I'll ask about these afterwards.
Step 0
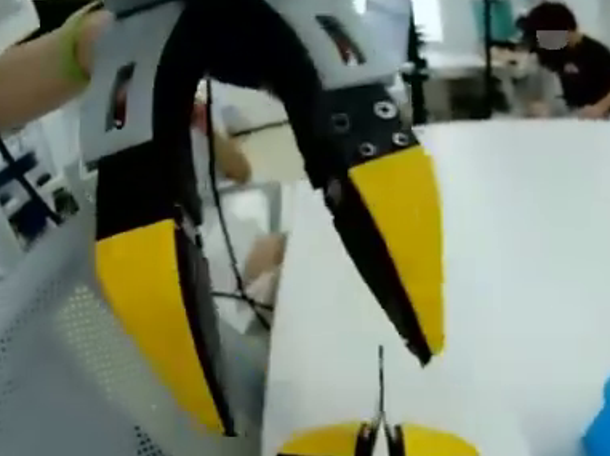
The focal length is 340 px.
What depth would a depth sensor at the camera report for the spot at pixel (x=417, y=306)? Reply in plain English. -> As far as I can tell, the spot at pixel (x=417, y=306) is 6.8cm from the camera.
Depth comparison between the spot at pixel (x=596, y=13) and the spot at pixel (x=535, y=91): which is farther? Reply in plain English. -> Looking at the spot at pixel (x=596, y=13) and the spot at pixel (x=535, y=91), the one further back is the spot at pixel (x=596, y=13).
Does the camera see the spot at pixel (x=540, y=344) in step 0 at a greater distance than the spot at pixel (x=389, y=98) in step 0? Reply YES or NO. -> YES
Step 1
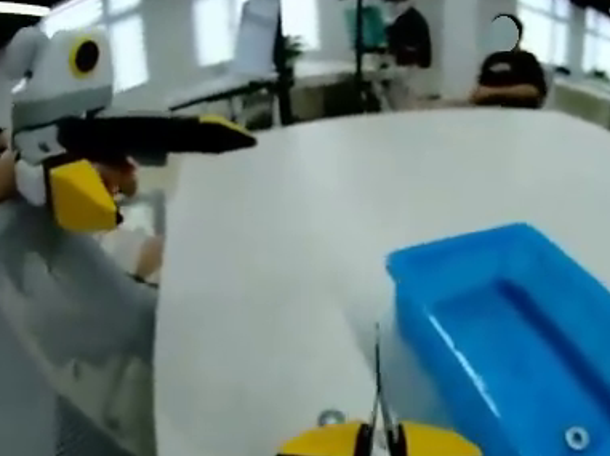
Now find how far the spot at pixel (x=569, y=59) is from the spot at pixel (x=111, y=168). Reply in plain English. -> As the crow flies, the spot at pixel (x=111, y=168) to the spot at pixel (x=569, y=59) is 565.8cm.
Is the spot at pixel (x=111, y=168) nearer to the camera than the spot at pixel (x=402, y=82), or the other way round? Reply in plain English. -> Looking at the spot at pixel (x=402, y=82) and the spot at pixel (x=111, y=168), the camera sits closer to the spot at pixel (x=111, y=168).
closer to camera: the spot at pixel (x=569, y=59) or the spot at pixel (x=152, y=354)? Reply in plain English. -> Of the spot at pixel (x=569, y=59) and the spot at pixel (x=152, y=354), nearest the camera position is the spot at pixel (x=152, y=354).
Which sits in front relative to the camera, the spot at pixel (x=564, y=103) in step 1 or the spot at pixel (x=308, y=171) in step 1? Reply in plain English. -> Depth-wise, of the spot at pixel (x=564, y=103) in step 1 and the spot at pixel (x=308, y=171) in step 1, the nearer is the spot at pixel (x=308, y=171) in step 1.
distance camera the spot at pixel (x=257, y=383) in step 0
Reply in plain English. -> Seen from the camera, the spot at pixel (x=257, y=383) in step 0 lies at a depth of 22.0cm.
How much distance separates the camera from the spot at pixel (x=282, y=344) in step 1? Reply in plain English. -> The camera's distance to the spot at pixel (x=282, y=344) in step 1 comes out to 22.3cm.
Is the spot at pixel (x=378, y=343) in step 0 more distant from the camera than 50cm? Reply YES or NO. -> NO
